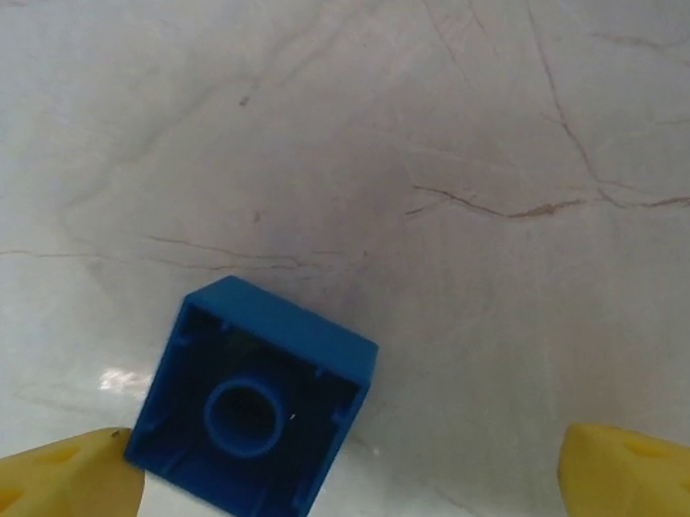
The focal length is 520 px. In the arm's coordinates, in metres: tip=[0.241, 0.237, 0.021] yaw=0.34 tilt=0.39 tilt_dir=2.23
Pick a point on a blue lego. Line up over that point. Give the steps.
Blue lego: at (262, 382)
Spot straight below the gripper: (349, 453)
Gap right in the image: about -0.014 m
Gap up in the image: about 0.015 m
Image right, in the arm's axes = (cos(yaw), sin(yaw)) = (cos(0.34), sin(0.34)) = (0.943, 0.333)
Image up, in the arm's axes = (-sin(yaw), cos(yaw)) = (-0.333, 0.943)
Move = gap right * image right + gap up * image up = -0.014 * (0.943, 0.333) + 0.015 * (-0.333, 0.943) = (-0.018, 0.009) m
Target = tip + move = (0.241, 0.237) + (-0.018, 0.009) = (0.223, 0.246) m
Length of the move = sqrt((-0.018)^2 + 0.009^2) = 0.02012 m
Lined up before moving (within 0.02 m)? 0.02012 >= 0.02, so no
